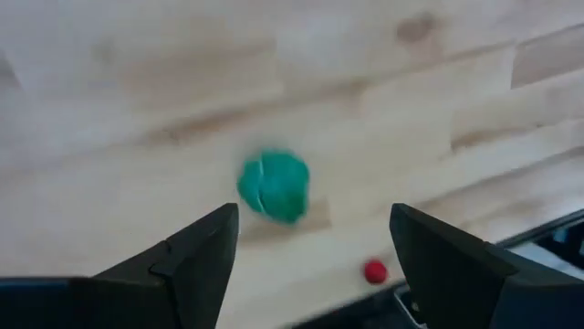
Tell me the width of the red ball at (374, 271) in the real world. Approx. 2.3 centimetres
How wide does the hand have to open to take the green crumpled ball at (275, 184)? Approx. 5.1 centimetres
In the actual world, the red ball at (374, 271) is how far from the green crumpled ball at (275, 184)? Approx. 15.9 centimetres
